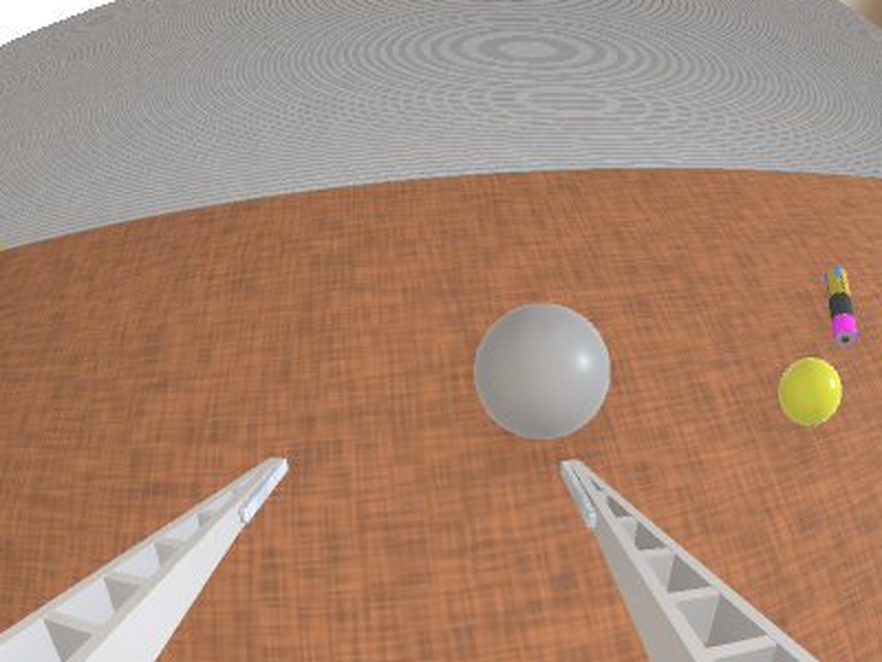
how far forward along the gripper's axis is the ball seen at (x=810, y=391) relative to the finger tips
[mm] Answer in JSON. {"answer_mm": 85}
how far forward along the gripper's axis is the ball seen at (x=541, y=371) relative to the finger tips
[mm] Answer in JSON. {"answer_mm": 65}
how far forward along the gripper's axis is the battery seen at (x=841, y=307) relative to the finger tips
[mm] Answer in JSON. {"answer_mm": 150}
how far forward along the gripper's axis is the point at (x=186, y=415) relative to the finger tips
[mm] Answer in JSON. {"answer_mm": 112}
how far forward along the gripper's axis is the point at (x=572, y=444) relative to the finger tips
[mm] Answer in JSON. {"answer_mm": 104}
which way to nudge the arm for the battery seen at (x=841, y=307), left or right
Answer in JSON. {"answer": "right"}
